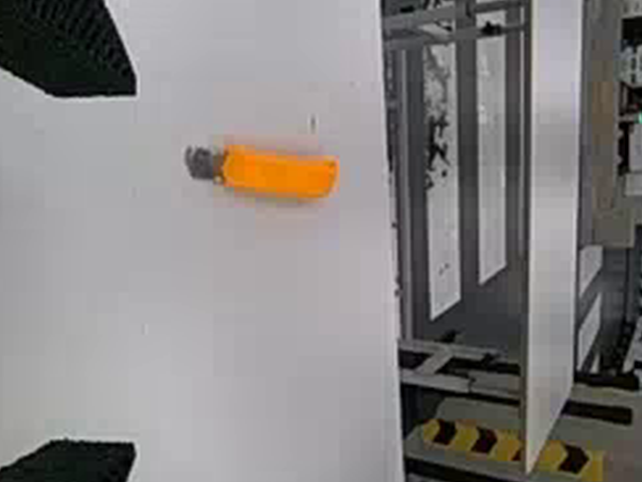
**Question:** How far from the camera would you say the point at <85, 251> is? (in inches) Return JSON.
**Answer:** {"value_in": 12.5}

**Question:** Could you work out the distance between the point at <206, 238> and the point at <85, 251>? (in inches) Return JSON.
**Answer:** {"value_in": 3.6}

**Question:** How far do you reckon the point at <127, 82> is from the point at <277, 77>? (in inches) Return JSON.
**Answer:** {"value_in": 11.4}

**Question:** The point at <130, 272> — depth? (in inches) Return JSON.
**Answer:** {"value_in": 13.5}

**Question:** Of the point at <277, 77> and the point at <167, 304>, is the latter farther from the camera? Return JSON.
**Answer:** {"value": false}

